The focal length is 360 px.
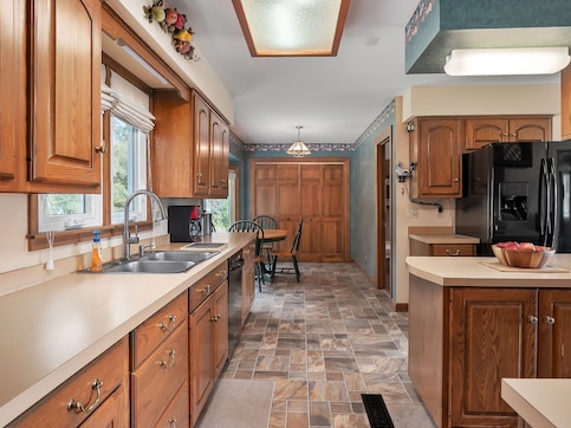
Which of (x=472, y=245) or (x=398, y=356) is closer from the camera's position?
(x=398, y=356)

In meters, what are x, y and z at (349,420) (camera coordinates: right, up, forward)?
(0.37, -1.19, 2.11)

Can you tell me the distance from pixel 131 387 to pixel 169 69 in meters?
1.99

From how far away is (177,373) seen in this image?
167cm

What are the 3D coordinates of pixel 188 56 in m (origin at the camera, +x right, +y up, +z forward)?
(-0.66, 1.09, 2.52)

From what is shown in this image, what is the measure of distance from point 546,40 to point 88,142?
2.57m

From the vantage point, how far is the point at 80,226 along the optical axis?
1996 mm

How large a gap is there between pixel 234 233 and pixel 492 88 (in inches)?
129

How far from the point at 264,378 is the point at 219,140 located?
2.33 m

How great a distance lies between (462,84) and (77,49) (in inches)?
142

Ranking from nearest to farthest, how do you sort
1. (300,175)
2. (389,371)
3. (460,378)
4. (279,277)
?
(460,378) → (389,371) → (279,277) → (300,175)

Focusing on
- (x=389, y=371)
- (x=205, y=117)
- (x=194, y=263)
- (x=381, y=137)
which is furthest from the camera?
(x=381, y=137)

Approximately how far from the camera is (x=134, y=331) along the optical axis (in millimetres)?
1227

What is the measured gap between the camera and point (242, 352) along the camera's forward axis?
3.09 meters

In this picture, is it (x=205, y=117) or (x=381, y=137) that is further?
(x=381, y=137)

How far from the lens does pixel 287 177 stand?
7563mm

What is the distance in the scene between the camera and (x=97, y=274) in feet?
5.92

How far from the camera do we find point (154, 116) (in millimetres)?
2870

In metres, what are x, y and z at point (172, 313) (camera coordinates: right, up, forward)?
(-0.47, -0.42, 1.57)

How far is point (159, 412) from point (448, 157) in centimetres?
355

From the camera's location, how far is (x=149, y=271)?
89.0 inches

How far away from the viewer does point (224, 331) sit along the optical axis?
261 centimetres

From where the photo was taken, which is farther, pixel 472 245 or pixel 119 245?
pixel 472 245
